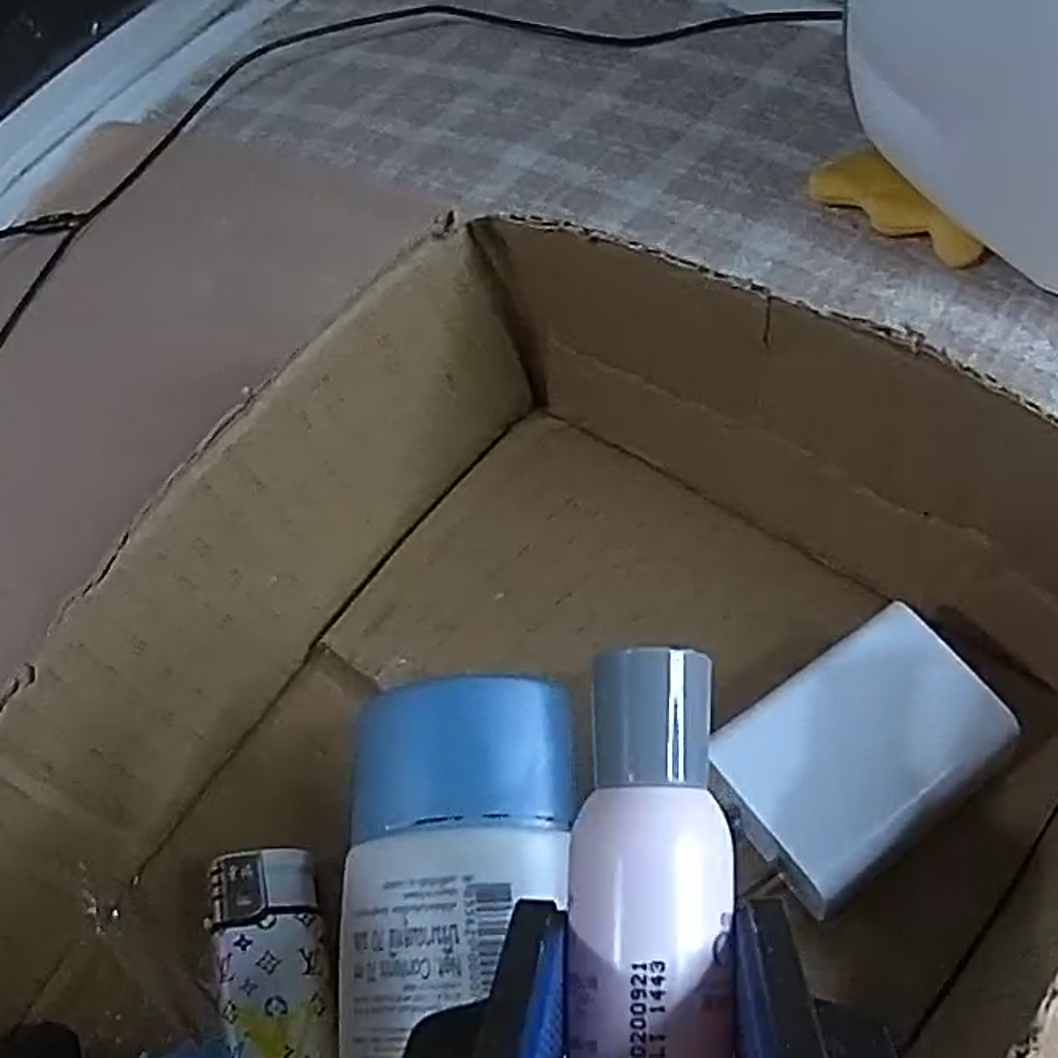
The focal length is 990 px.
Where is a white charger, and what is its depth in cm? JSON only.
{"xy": [885, 730], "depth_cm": 16.3}
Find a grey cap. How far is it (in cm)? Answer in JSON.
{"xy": [645, 695], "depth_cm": 11.7}
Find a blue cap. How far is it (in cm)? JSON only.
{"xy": [442, 746], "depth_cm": 17.1}
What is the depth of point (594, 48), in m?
0.326
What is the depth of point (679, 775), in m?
0.116
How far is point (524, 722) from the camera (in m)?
0.174
